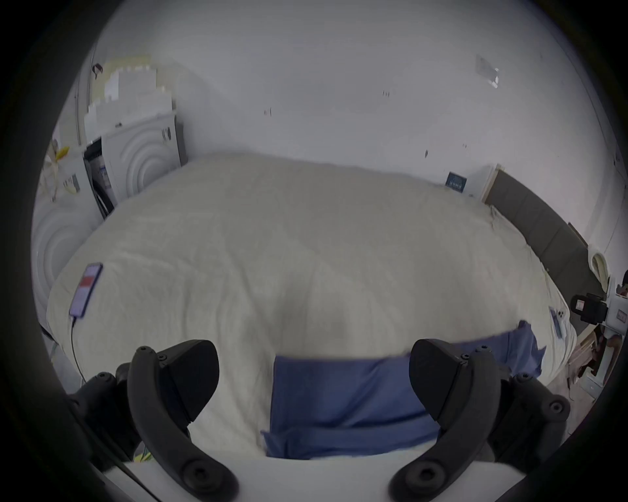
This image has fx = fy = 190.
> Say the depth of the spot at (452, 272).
40.5 cm
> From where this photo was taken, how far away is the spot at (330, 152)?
99.9 cm
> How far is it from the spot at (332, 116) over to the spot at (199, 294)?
105.6 cm
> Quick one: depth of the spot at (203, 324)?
25.3 cm
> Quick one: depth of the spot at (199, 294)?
28.9 cm
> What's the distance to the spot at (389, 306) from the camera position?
32.2 cm
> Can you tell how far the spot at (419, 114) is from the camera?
76.9 cm
